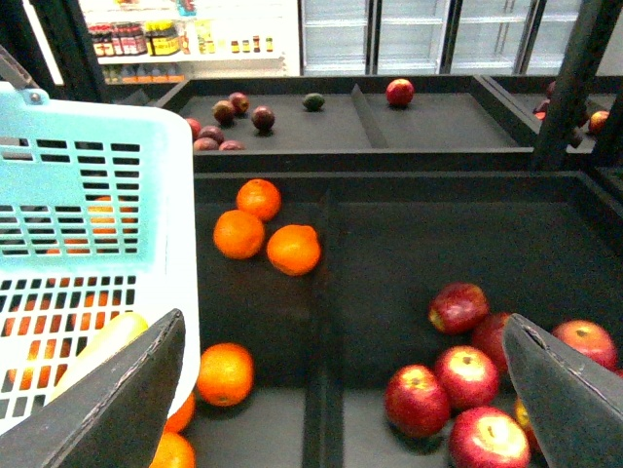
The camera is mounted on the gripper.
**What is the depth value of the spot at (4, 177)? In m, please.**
The camera is 0.358 m from the spot at (4, 177).

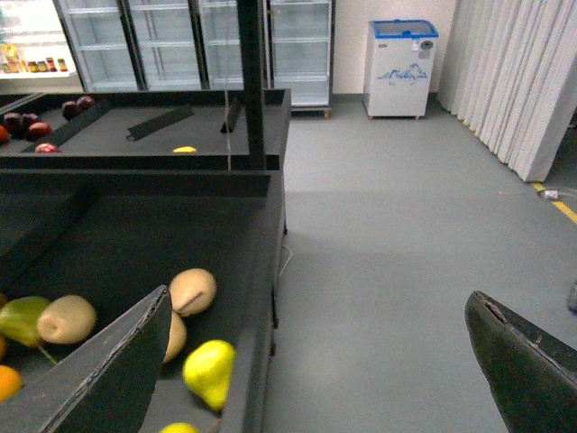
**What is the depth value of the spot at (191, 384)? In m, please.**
The camera is 0.461 m from the spot at (191, 384).

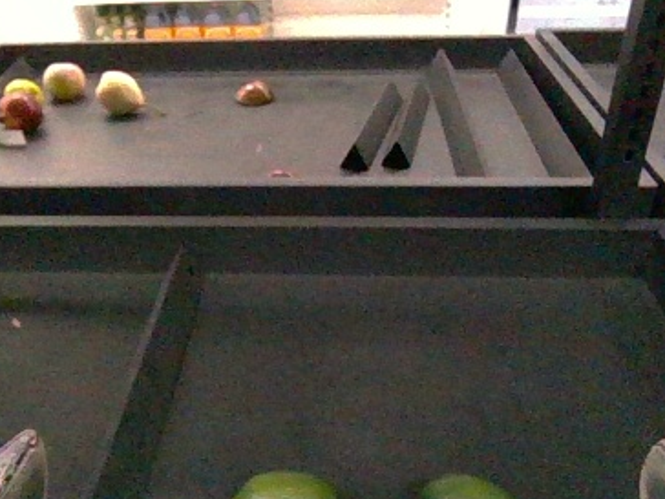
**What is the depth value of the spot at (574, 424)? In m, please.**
The camera is 0.688 m from the spot at (574, 424).

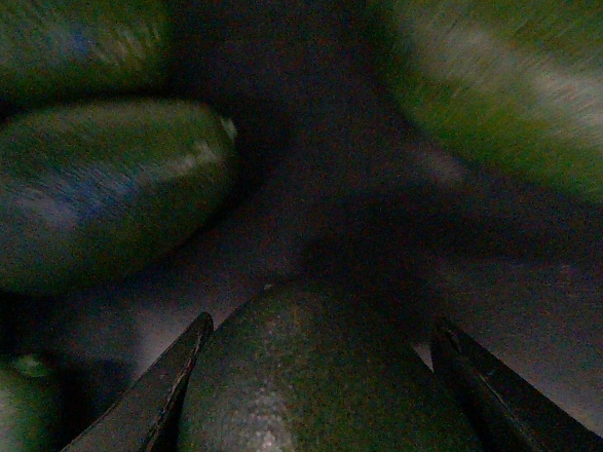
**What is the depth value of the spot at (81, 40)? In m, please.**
The camera is 0.117 m from the spot at (81, 40).

